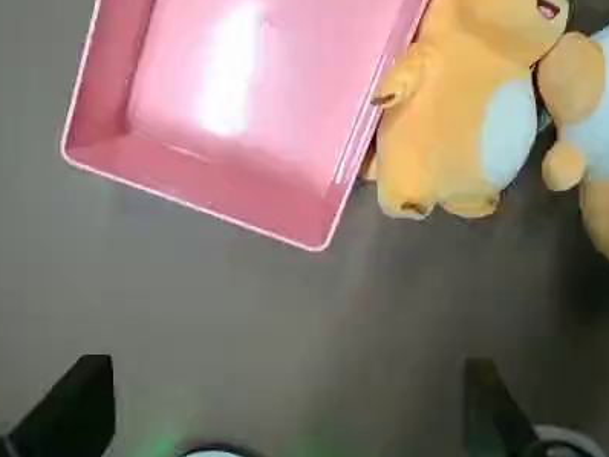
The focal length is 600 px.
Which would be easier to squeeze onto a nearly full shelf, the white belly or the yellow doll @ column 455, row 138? The white belly
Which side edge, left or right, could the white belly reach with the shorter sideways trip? Right
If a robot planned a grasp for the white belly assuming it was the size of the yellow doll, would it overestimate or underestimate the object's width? Overestimate
